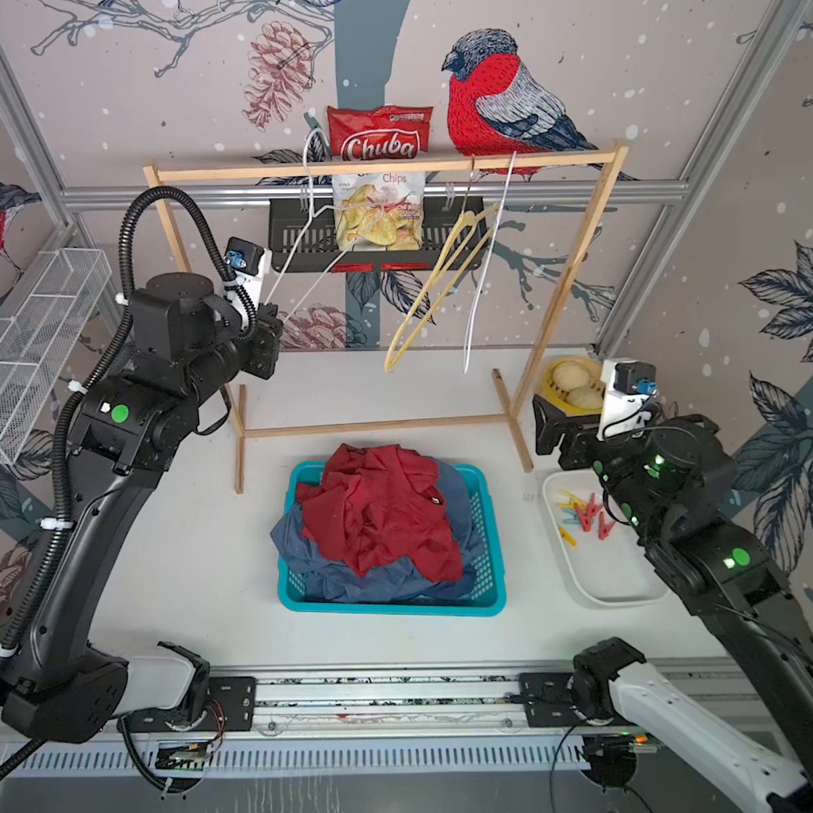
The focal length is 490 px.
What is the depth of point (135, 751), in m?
0.708
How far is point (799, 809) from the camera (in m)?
0.444
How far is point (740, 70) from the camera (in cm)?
79.8
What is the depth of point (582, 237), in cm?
72.6
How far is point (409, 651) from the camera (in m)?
0.816
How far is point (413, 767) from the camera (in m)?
0.705
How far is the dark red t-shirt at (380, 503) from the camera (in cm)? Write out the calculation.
Actual size ≈ 18.4 cm
Edge pixels: (380, 445), (380, 561)
Size in pixels = 561 − 445 = 116 px
Distance = focal length × actual size ÷ size in pixels = 490 × 18.4 ÷ 116 = 77.7 cm
